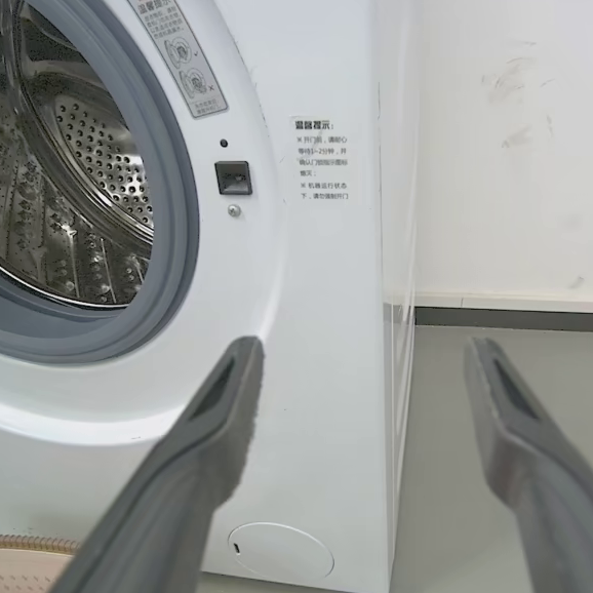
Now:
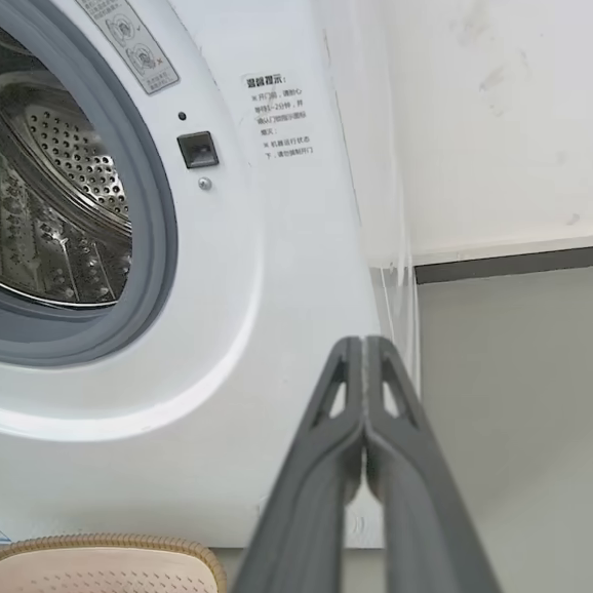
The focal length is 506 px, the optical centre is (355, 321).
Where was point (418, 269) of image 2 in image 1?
[417, 310]
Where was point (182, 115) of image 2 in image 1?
[223, 142]
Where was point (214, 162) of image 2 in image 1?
[248, 192]
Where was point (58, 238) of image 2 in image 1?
[67, 229]
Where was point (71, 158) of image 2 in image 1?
[92, 152]
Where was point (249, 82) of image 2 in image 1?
[297, 124]
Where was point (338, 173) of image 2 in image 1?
[369, 222]
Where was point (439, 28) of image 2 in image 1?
[472, 82]
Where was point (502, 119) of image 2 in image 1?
[520, 177]
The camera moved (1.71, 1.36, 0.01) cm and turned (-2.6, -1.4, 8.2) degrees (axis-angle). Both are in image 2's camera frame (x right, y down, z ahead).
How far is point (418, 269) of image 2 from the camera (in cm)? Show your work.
Same point in image 1: (417, 310)
Lens distortion: small
Without the rotation = (417, 310) rotated by (2.6, 1.4, -8.2) degrees = (426, 277)
Parallax in x = 426 − 418 = 8 px, too small to triangulate
Depth ≈ 103.9 cm
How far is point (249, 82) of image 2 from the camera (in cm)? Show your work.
Same point in image 1: (297, 124)
Lens distortion: small
Without the rotation = (297, 124) rotated by (2.6, 1.4, -8.2) degrees = (279, 107)
Parallax in x = 279 − 249 = 30 px
Pixels from centre = 279 − 355 = -76 px
Depth = (focal length × move right − pixels from centre × move ahead) ÷ parallax = (506 × 1.71 − (-76) × 0.01) ÷ 30 = (865.26 − (-0.76)) ÷ 30 = 866.02 ÷ 30 = 28.9 cm
